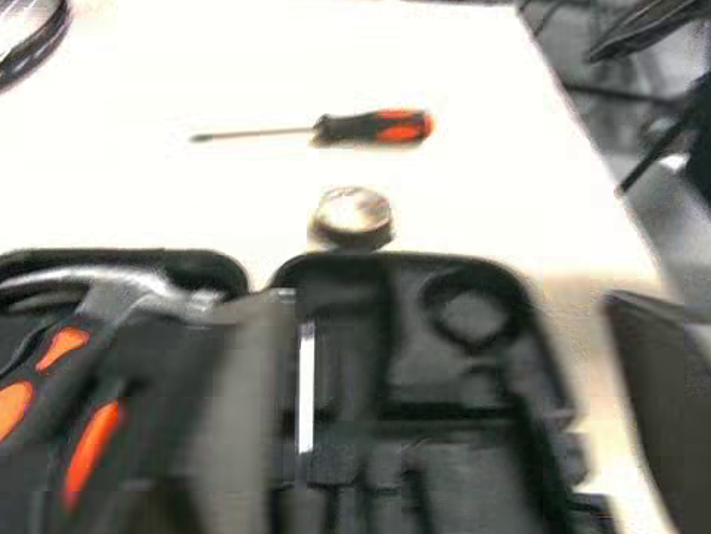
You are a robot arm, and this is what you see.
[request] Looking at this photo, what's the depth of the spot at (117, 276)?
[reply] Looking through the camera, the spot at (117, 276) is about 32.1 cm away.
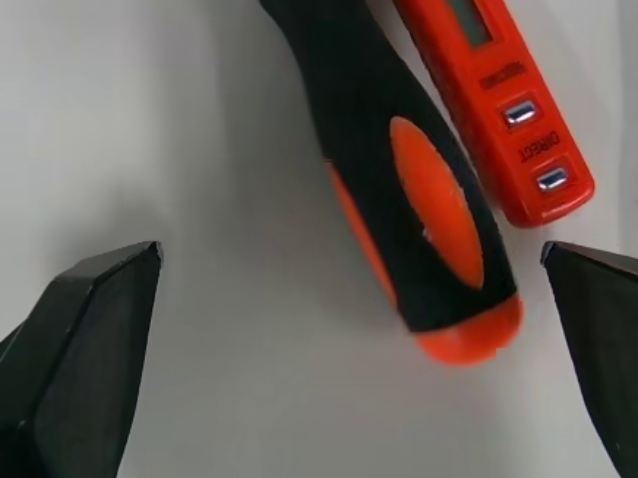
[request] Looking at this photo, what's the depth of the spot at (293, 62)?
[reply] Looking through the camera, the spot at (293, 62) is about 12.8 cm away.
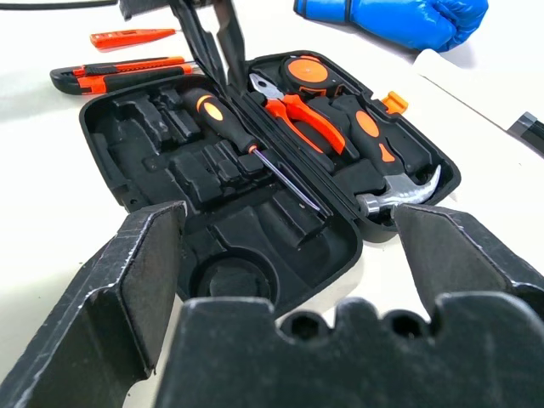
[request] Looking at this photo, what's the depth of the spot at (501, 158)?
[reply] Looking through the camera, the spot at (501, 158) is about 38.6 cm away.
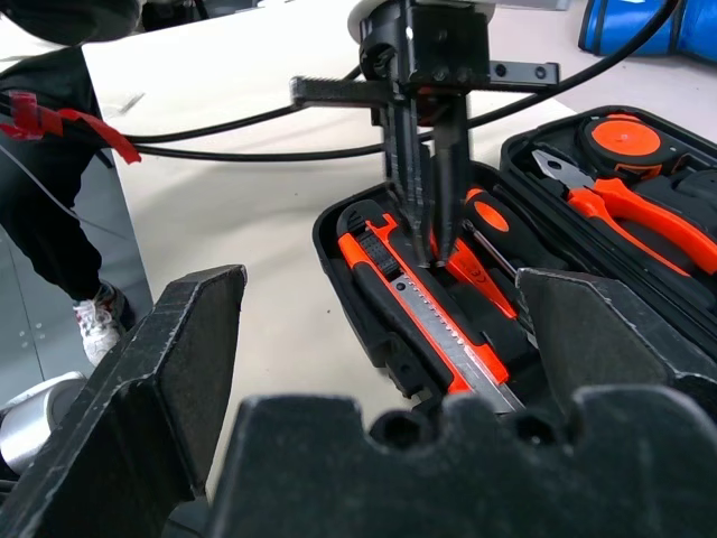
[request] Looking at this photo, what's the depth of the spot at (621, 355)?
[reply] Looking through the camera, the spot at (621, 355) is about 6.7 cm away.
